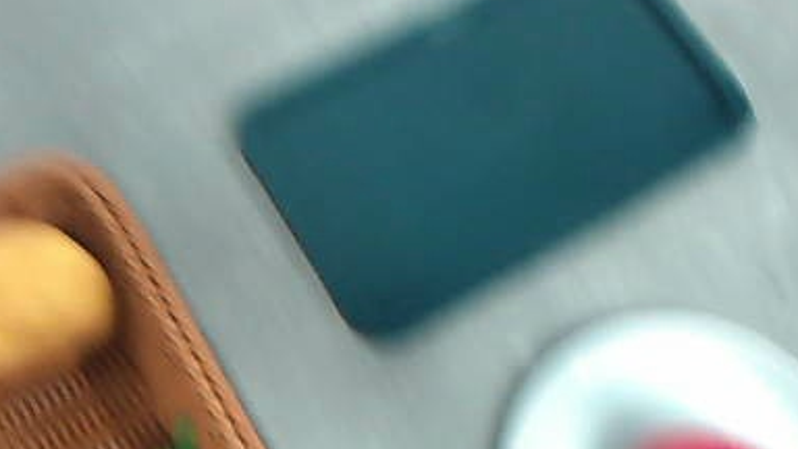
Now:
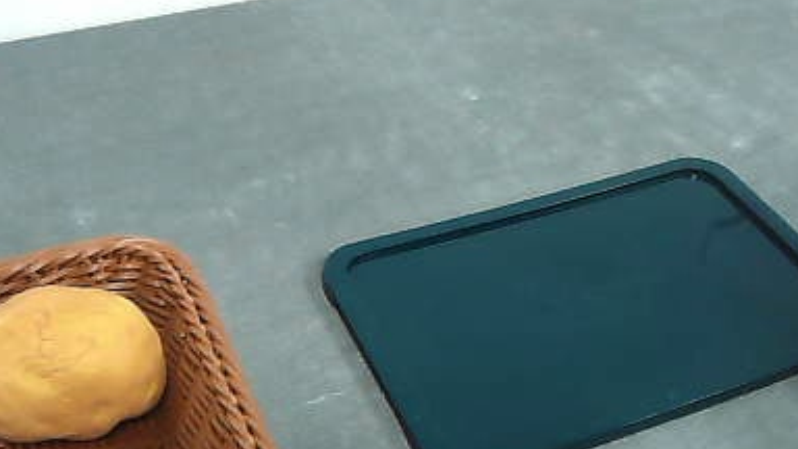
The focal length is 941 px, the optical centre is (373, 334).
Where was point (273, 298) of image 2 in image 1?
[191, 165]
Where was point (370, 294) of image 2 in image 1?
[284, 152]
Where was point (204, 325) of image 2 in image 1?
[134, 250]
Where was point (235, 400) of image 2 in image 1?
[177, 327]
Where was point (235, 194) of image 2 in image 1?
[132, 39]
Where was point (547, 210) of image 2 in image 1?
[447, 21]
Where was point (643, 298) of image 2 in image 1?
[540, 119]
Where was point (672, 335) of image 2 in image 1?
[566, 159]
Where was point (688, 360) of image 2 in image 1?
[580, 185]
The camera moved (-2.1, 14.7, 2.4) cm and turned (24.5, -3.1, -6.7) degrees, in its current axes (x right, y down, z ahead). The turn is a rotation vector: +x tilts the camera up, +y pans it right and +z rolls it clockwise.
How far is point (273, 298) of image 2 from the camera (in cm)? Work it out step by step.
Same point in image 1: (191, 165)
Lens distortion: small
Corrected for the turn = (191, 165) rotated by (-24.5, 3.1, 6.7) degrees = (239, 555)
Parallax in y = 555 - 298 = 257 px
Pixels from centre = 555 - 334 = 221 px
Depth = (focal length * move down - pixels from centre * move ahead) / parallax = (941 * 14.7 - 221 * 2.4) / 257 = (13832.7 - 530.4) / 257 = 13302.3 / 257 = 51.8 cm
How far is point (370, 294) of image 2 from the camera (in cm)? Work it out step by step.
Same point in image 1: (284, 152)
Lens distortion: small
Corrected for the turn = (284, 152) rotated by (-24.5, 3.1, 6.7) degrees = (333, 554)
Parallax in y = 554 - 294 = 260 px
Pixels from centre = 554 - 334 = 220 px
Depth = (focal length * move down - pixels from centre * move ahead) / parallax = (941 * 14.7 - 220 * 2.4) / 260 = (13832.7 - 528) / 260 = 13304.7 / 260 = 51.2 cm
